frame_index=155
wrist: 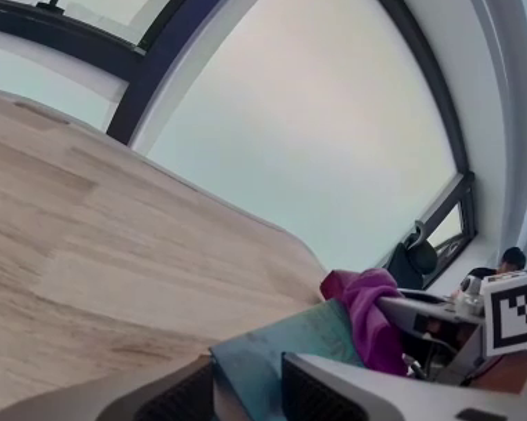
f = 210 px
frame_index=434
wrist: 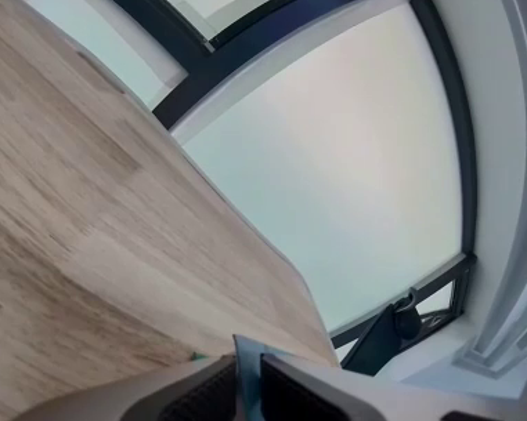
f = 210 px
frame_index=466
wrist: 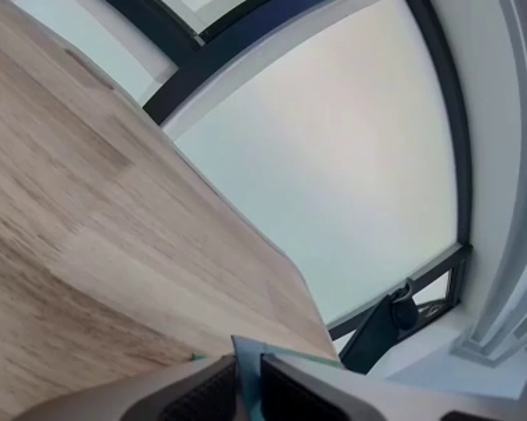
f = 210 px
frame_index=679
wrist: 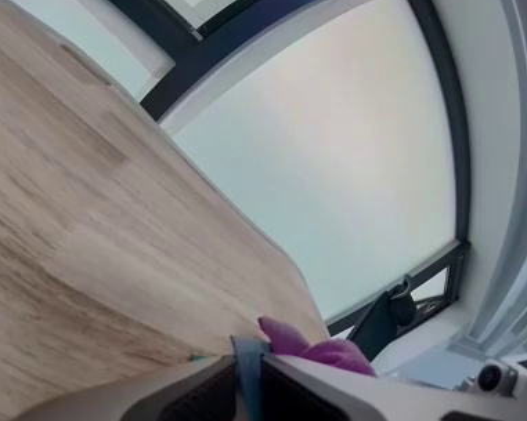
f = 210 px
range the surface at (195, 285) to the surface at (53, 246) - 0.107 m
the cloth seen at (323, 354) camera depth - 0.095 m
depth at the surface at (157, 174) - 0.226 m
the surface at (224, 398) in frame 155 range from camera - 0.074 m
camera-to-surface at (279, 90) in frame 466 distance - 0.703 m
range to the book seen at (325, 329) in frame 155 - 0.143 m
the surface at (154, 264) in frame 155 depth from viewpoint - 0.156 m
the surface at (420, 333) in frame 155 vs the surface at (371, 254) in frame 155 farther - the surface at (371, 254) in frame 155
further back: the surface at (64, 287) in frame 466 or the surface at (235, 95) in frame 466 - the surface at (235, 95) in frame 466
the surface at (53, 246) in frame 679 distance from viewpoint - 0.075 m
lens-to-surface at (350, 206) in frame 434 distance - 0.912 m
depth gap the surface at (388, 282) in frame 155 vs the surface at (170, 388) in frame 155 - 0.181 m
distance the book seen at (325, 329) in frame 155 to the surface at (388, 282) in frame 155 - 0.136 m
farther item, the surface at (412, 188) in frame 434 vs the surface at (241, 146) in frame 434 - the surface at (412, 188) in frame 434
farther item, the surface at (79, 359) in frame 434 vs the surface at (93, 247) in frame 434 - the surface at (93, 247) in frame 434
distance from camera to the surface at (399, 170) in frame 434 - 0.870 m
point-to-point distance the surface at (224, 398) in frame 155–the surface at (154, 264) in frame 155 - 0.120 m
